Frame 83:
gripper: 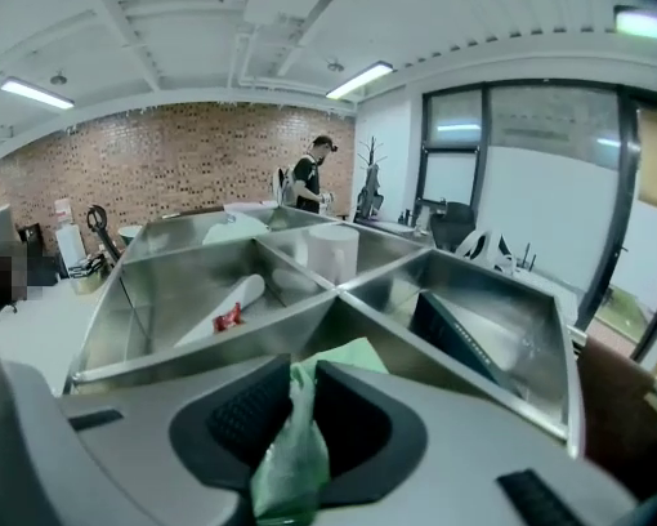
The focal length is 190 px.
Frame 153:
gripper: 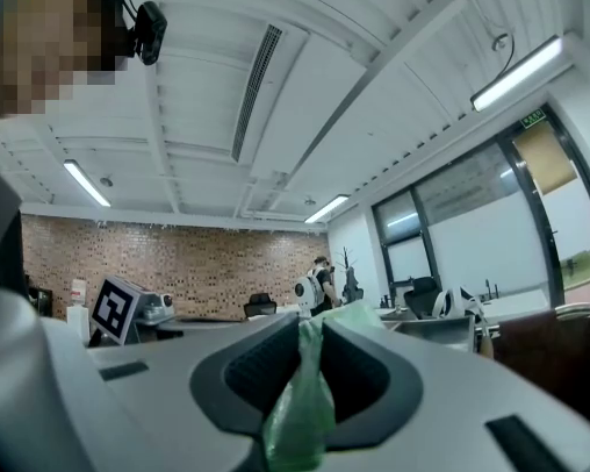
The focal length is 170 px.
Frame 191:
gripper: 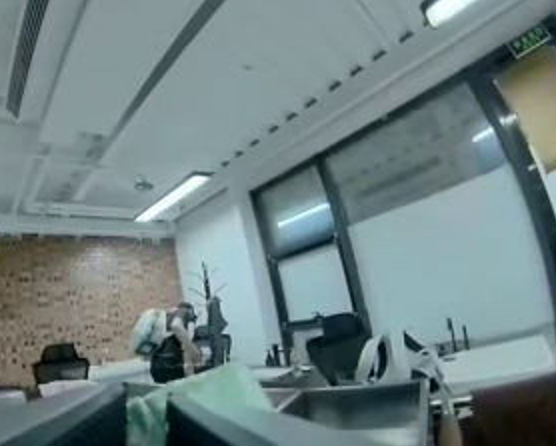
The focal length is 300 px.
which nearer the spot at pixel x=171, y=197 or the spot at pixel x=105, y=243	The spot at pixel x=171, y=197.
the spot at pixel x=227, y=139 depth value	3.2 metres.
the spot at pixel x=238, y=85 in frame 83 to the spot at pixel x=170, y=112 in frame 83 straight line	1.2 metres.
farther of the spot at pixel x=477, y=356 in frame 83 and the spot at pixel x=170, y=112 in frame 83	The spot at pixel x=170, y=112 in frame 83.
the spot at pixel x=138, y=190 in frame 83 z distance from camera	2.4 metres.
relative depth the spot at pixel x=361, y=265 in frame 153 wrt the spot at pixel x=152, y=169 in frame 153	1.1 metres.
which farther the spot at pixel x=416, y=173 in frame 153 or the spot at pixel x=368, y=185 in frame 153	The spot at pixel x=368, y=185 in frame 153.
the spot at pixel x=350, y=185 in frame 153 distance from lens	3.3 metres.
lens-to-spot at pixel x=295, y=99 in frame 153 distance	1.2 metres.
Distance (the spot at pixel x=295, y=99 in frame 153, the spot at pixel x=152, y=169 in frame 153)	2.5 metres.
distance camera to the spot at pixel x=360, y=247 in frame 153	3.5 metres.
